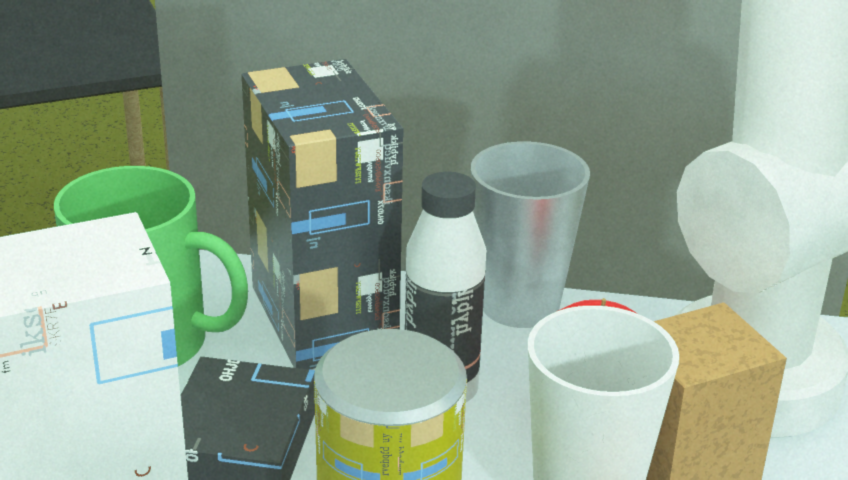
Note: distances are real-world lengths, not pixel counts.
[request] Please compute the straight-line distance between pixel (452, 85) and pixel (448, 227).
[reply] approximately 34 cm
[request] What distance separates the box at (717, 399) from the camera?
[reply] approximately 69 cm
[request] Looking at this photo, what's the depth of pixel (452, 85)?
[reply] approximately 106 cm
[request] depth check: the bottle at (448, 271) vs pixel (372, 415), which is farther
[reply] the bottle at (448, 271)
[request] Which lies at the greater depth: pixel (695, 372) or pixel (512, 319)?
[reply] pixel (512, 319)
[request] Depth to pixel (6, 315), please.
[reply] approximately 53 cm
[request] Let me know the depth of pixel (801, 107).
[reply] approximately 70 cm
